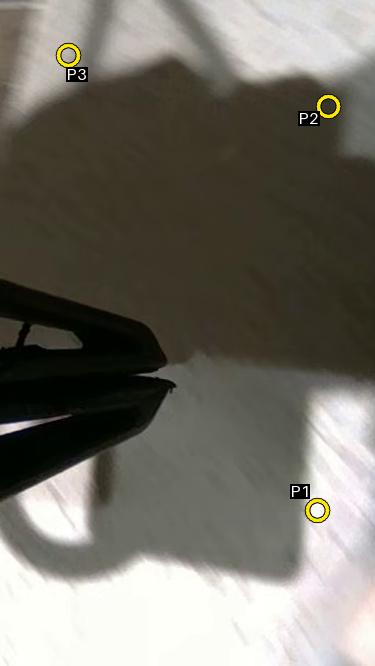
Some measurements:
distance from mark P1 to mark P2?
about 9 cm
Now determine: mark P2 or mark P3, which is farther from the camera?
mark P3
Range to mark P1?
about 17 cm
